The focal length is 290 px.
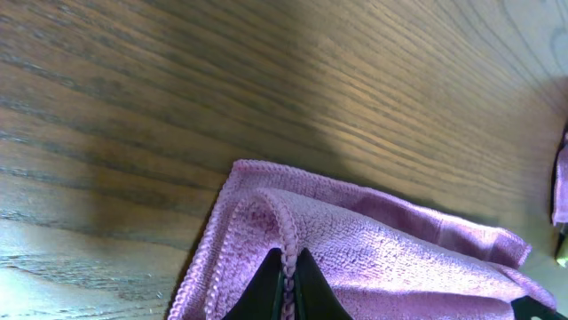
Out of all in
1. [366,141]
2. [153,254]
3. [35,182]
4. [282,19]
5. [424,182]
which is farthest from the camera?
[424,182]

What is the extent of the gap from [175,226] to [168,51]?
7.1cm

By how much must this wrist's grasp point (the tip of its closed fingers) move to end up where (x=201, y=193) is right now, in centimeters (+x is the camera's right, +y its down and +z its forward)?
(-3.5, -2.0, 2.9)

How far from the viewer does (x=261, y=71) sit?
0.135 metres

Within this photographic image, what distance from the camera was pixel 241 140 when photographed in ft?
0.434

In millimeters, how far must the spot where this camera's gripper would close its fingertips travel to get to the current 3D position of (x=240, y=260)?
31

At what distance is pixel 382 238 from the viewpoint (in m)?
0.151

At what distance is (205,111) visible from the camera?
0.401ft

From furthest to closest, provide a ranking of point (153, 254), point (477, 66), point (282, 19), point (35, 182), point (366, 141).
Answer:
point (477, 66) → point (366, 141) → point (282, 19) → point (153, 254) → point (35, 182)

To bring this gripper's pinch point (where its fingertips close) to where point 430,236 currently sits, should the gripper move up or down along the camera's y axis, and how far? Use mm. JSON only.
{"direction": "down", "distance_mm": 22}

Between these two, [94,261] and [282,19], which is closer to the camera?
[94,261]

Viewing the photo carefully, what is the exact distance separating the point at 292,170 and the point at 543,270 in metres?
0.431

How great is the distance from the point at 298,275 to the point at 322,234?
0.058 meters

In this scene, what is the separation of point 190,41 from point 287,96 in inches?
1.98

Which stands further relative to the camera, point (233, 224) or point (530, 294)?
point (530, 294)

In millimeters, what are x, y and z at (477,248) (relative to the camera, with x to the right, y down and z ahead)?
(165, 76, 247)

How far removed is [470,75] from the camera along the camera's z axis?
0.236 metres

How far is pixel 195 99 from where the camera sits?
12.0 centimetres

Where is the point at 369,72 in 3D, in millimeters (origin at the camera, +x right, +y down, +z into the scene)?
(50, -53, 173)

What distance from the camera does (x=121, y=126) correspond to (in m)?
0.106

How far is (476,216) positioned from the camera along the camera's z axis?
0.263 meters

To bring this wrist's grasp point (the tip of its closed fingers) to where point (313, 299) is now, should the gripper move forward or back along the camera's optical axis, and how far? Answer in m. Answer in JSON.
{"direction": "back", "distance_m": 0.034}

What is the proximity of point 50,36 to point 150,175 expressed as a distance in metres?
0.056

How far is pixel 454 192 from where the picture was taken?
0.238 meters

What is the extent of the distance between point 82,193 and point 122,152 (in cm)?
1.9

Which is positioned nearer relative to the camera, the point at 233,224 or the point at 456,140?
the point at 233,224

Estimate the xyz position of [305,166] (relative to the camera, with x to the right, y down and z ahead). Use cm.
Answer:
(1.0, 0.3, 15.3)
